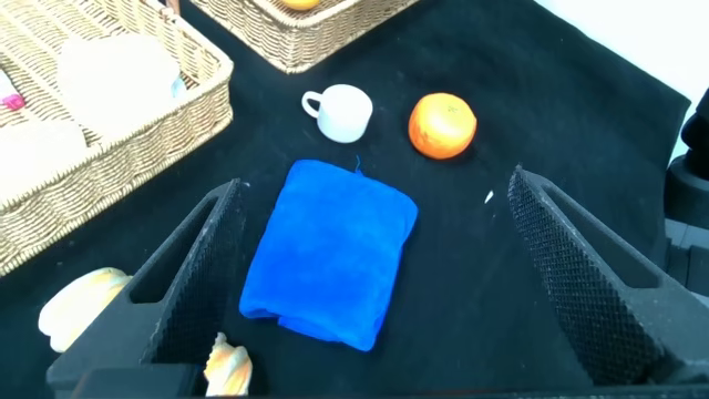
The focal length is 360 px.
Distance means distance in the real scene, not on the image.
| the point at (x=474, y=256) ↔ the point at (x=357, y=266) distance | 0.140 m |
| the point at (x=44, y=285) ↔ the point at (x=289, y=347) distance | 0.187 m |
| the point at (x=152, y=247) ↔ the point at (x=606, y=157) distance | 0.565 m |
